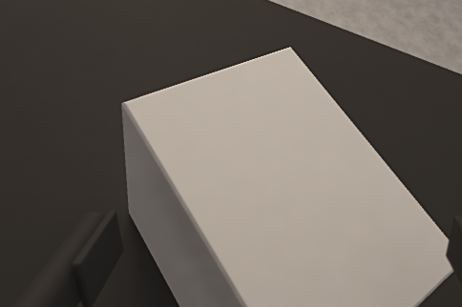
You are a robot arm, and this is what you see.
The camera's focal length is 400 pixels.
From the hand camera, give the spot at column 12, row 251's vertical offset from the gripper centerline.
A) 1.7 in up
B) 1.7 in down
B
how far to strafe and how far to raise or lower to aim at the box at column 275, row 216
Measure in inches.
0.1 in left / 0.0 in up
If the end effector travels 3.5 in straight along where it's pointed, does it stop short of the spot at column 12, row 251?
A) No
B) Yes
A
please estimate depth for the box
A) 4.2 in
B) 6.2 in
A
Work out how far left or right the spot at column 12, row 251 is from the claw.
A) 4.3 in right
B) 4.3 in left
B
